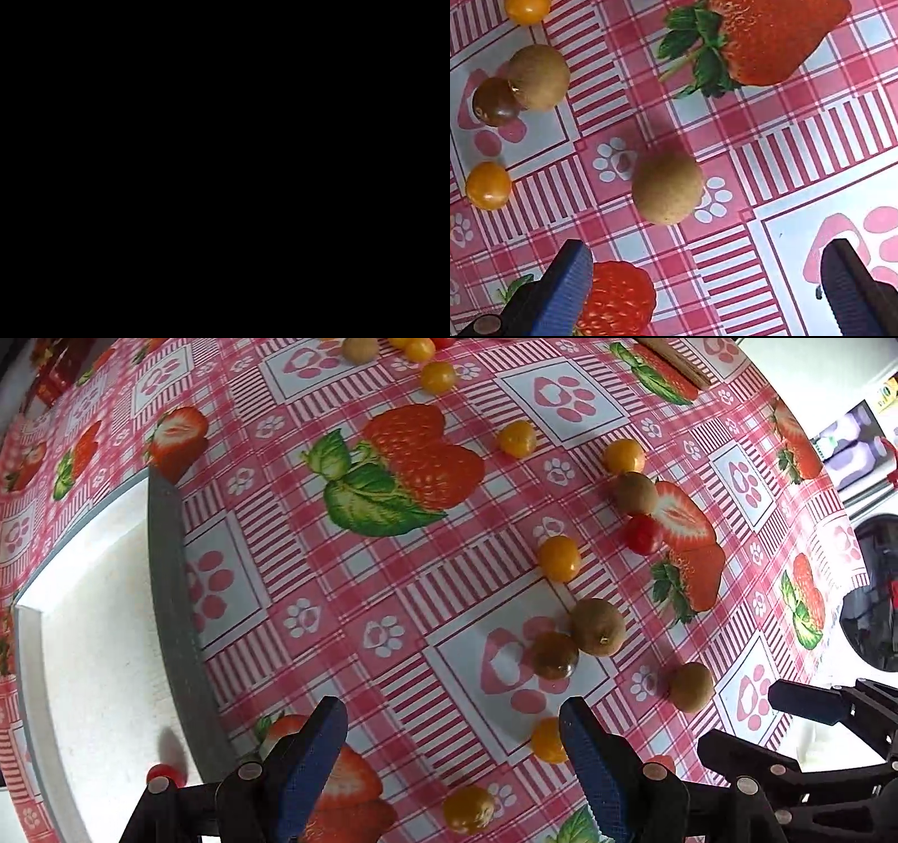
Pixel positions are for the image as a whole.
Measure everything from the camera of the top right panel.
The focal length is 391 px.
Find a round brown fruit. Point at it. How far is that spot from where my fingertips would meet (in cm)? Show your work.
Where the fingertips would meet: at (708, 252), depth ~ 12.9 cm
Round brown fruit: at (668, 186), depth ~ 13.6 cm
Forward = object depth - fingertip depth = 13.6 - 12.9 = 0.7 cm
Right of the fingertips ~ -1.4 cm
Down from the fingertips ~ -2.2 cm
Straight-line distance = sqrt(forward**2 + right**2 + down**2) = sqrt(0.7**2 + (-1.4)**2 + (-2.2)**2) = 2.7 cm
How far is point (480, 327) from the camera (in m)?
0.070
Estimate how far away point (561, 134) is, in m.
0.162
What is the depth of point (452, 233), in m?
0.172
